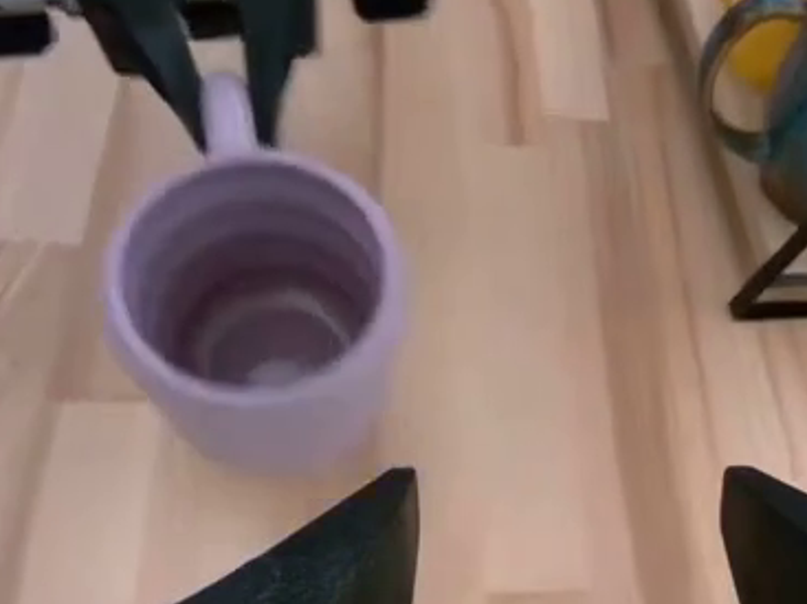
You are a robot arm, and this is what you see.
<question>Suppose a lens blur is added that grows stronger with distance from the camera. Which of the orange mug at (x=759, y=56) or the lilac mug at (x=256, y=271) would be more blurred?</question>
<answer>the orange mug</answer>
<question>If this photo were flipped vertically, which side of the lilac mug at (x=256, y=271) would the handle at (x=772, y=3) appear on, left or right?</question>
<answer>right</answer>
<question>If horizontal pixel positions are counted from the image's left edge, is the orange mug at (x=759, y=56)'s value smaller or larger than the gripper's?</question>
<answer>larger</answer>
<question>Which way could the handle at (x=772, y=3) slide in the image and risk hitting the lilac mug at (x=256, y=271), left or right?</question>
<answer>left</answer>
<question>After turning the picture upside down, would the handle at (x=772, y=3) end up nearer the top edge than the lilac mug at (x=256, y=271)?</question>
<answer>no</answer>
